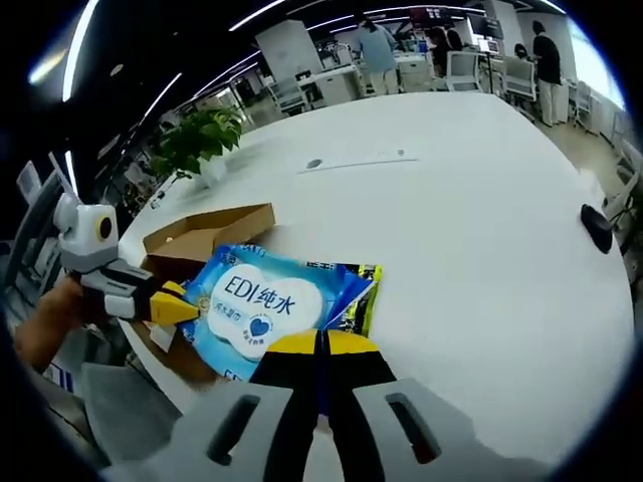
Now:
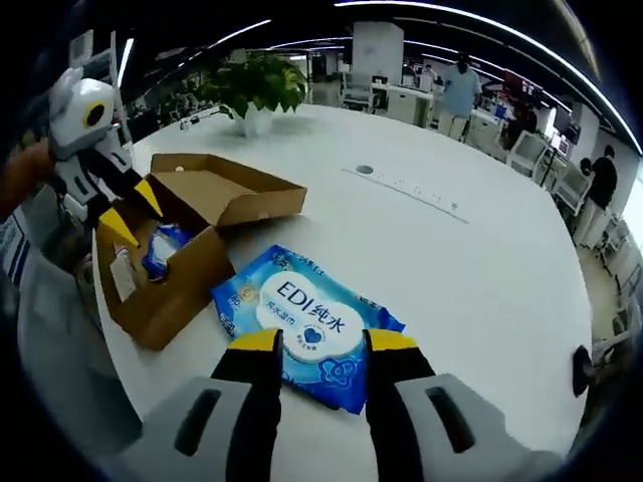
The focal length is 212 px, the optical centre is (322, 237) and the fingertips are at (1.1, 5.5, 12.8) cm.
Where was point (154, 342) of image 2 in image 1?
[206, 372]
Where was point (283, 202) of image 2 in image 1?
[258, 221]
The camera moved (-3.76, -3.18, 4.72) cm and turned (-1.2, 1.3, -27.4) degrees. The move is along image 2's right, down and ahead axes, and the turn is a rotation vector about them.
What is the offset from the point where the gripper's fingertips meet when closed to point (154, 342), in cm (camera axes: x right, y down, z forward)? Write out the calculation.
Same point in image 1: (206, 372)
Lens distortion: too large to triangulate
Estimated depth ≈ 16.3 cm
Right of the camera ≈ -19.4 cm
Down from the camera ≈ 12.2 cm
From the fingertips = (right, down, depth) - fingertips = (-19.4, 12.2, 16.3) - (1.1, 5.5, 12.8) = (-20.5, 6.7, 3.5) cm
Between the fingers? no
